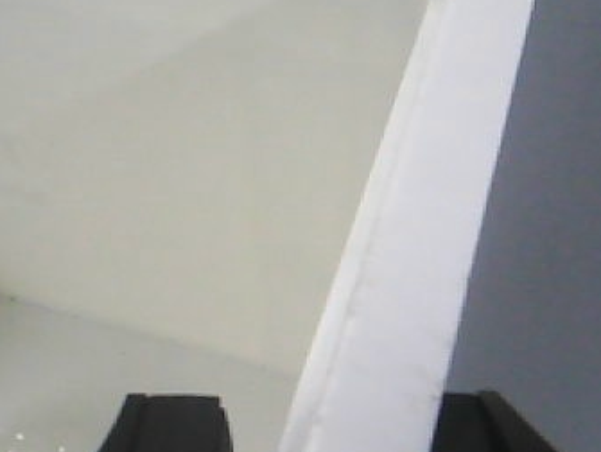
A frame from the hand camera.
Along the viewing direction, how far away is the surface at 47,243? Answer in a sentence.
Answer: From the viewpoint of this photo, the surface at 47,243 is 0.316 m away.
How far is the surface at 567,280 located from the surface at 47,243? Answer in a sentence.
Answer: The actual distance between the surface at 567,280 and the surface at 47,243 is close to 1.048 m.
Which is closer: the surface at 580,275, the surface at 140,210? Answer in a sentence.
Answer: Comparing the surface at 580,275 and the surface at 140,210, the smaller distance from the camera belongs to the surface at 140,210.
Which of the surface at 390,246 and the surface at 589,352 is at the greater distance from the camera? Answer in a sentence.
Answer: Depth comparison of the surface at 390,246 and the surface at 589,352: the farther is the surface at 589,352.
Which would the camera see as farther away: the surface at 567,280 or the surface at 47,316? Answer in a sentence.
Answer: Of the surface at 567,280 and the surface at 47,316, the one sitting further away is the surface at 567,280.
